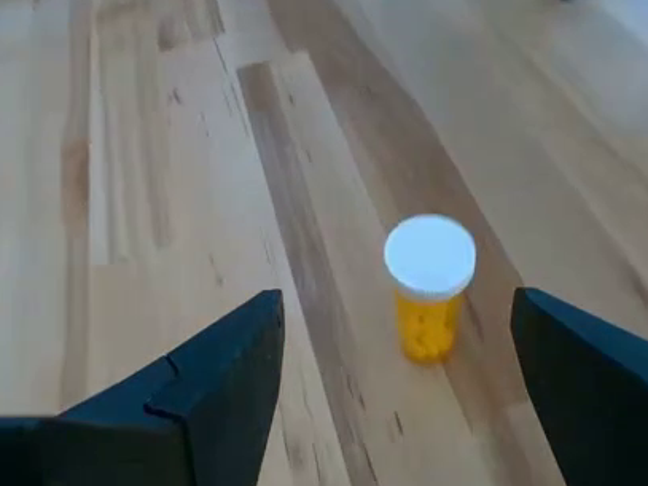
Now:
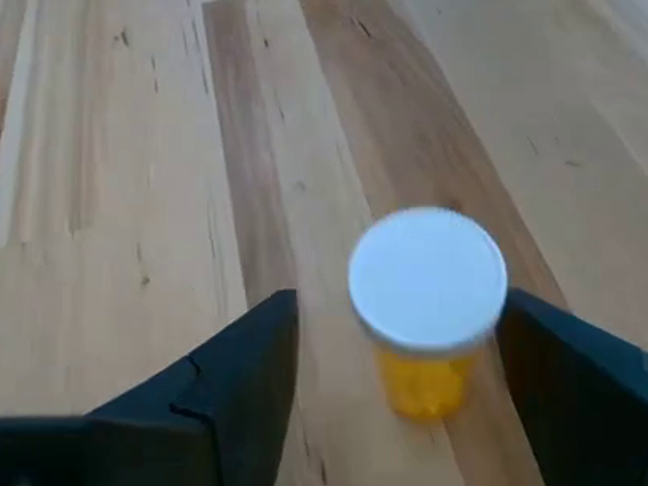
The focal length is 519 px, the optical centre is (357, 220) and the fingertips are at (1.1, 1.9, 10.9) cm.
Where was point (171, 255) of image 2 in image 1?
[236, 261]
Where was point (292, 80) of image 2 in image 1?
[313, 128]
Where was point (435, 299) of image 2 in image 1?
[437, 266]
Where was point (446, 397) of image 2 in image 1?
[442, 344]
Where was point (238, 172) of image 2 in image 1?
[279, 199]
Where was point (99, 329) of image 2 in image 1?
[190, 316]
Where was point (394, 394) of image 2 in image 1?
[406, 344]
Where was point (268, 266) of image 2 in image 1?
[310, 266]
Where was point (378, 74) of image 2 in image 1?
[378, 121]
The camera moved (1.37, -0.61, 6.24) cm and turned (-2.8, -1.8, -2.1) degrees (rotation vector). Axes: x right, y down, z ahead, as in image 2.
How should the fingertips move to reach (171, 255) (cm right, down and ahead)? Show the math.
In image 1: (236, 261)
Lens distortion: small
Without the rotation = (236, 261) rotated by (2.8, 1.8, 2.1) degrees = (252, 231)
Parallax in x = 252 - 171 = 81 px
Pixels from centre = 252 - 357 = -105 px
Depth = (focal length * move right - pixels from centre * move ahead) / parallax = (519 * 1.37 - (-105) * 6.24) / 81 = (711.03 - (-655.2)) / 81 = 1366.23 / 81 = 16.9 cm
Right of the camera = (x - centre x) * depth / focal length = (171 - 357) * 16.9 / 519 = -6.1 cm
Down from the camera = (y - centre y) * depth / focal length = (255 - 220) * 16.9 / 519 = 1.1 cm
Offset = (right, down, depth) - fingertips = (-6.1, 1.1, 16.9) - (1.1, 1.9, 10.9) = (-7.2, -0.8, 6.0) cm
Is that point where the fingertips would close? no
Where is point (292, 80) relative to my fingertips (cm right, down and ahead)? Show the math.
In image 1: (313, 128)
Lens distortion: small
Without the rotation = (313, 128) rotated by (2.8, 1.8, 2.1) degrees = (333, 101)
Parallax in x = 333 - 292 = 41 px
Pixels from centre = 333 - 357 = -24 px
Depth = (focal length * move right - pixels from centre * move ahead) / parallax = (519 * 1.37 - (-24) * 6.24) / 41 = (711.03 - (-149.76)) / 41 = 860.79 / 41 = 21.0 cm
Right of the camera = (x - centre x) * depth / focal length = (292 - 357) * 21.0 / 519 = -2.6 cm
Down from the camera = (y - centre y) * depth / focal length = (80 - 220) * 21.0 / 519 = -5.7 cm
Offset = (right, down, depth) - fingertips = (-2.6, -5.7, 21.0) - (1.1, 1.9, 10.9) = (-3.7, -7.6, 10.1) cm
Is that point where the fingertips would close? no
